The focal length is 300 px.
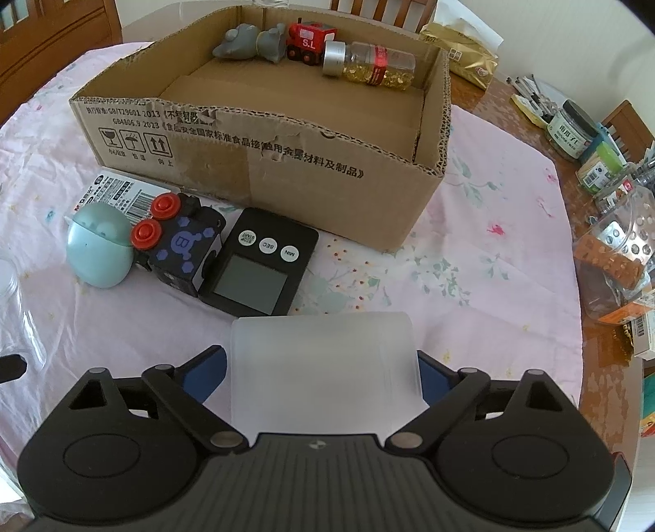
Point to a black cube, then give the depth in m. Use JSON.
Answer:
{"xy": [184, 250], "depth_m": 0.149}

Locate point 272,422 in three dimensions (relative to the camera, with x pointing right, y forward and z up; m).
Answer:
(-0.018, 0.113, -0.058)

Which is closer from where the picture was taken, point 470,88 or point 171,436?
point 171,436

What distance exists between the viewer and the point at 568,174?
0.30 m

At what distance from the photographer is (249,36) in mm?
231

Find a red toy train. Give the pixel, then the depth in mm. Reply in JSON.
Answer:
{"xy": [309, 41], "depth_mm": 244}

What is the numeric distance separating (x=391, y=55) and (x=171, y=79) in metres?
0.21

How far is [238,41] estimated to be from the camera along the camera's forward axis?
0.759 feet

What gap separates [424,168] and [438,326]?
0.10m

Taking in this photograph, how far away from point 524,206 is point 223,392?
0.30 meters

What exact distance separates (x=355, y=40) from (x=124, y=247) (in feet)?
1.00

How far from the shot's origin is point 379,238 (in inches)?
6.90

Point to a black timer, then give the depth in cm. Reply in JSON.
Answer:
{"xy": [262, 270], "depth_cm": 17.1}

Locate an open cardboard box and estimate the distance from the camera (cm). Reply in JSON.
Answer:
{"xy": [287, 164], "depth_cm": 14.5}

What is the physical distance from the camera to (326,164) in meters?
0.14

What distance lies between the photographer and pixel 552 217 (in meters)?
0.24

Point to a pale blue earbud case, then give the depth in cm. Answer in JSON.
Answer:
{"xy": [100, 254], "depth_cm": 14.2}

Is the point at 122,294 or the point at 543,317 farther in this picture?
the point at 543,317

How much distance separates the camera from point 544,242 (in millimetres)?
227

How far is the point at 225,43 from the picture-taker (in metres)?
0.23

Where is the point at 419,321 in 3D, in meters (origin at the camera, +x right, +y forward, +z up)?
(0.062, 0.178, -0.025)

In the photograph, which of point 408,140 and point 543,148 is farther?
point 543,148

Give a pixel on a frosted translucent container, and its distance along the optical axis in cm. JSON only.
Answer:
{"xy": [324, 368], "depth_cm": 12.0}
